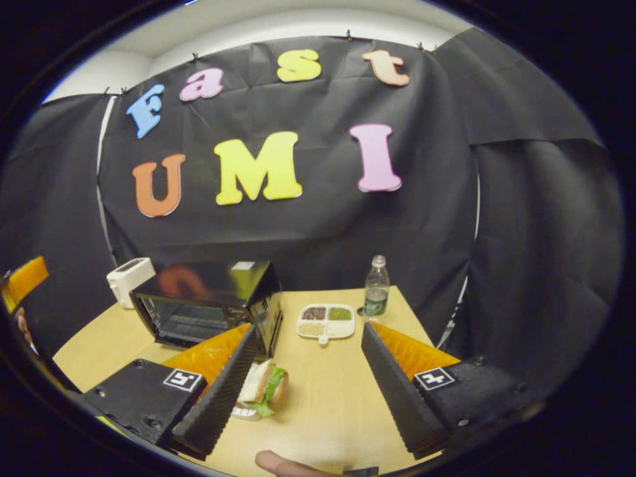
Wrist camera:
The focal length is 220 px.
Query: i need the depth for the oven
Answer in a sentence.
Result: The camera sees the oven at a depth of 0.36 m.
Query: Estimate the real-world distance between pixel (269,392) and pixel (177,294). Answer in a sentence.
Result: From pixel (269,392) to pixel (177,294) it is 0.31 m.
Query: Taking depth into account, what's the distance between pixel (306,298) and the wooden table seen at (332,397)? Answer in a sentence.
Result: A straight line from pixel (306,298) to the wooden table seen at (332,397) would be 0.43 m long.
Query: Where in the image do you see the sandwich, and how far from the camera (in metres)?
Result: (263,386), 0.21 m
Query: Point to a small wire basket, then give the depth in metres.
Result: I can't find the small wire basket in this picture.
